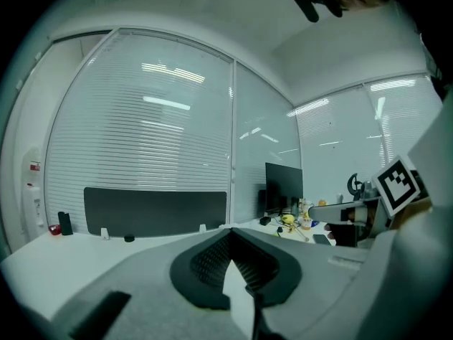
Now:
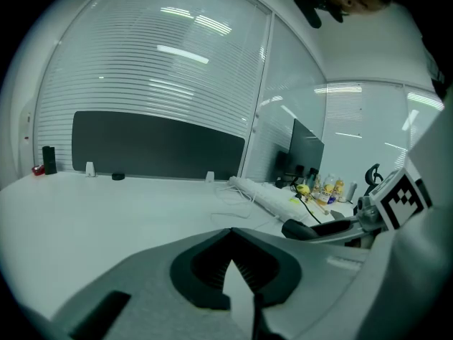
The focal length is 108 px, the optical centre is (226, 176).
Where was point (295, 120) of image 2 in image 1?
[267, 163]
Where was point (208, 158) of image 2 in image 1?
[198, 212]
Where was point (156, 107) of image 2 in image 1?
[151, 179]
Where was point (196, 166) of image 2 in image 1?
[189, 220]
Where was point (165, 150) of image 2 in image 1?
[164, 213]
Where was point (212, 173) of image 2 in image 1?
[204, 225]
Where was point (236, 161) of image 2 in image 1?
[222, 209]
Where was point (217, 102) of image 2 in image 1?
[198, 166]
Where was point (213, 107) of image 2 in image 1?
[196, 171]
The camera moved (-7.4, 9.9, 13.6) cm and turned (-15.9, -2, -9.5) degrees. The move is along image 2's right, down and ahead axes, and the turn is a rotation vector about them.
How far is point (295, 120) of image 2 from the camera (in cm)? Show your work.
Same point in image 1: (267, 163)
Lens distortion: too large to triangulate
Depth by eye ~ 54.7 cm
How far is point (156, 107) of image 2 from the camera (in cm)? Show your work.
Same point in image 1: (151, 179)
Lens distortion: too large to triangulate
Depth by eye ~ 34.7 cm
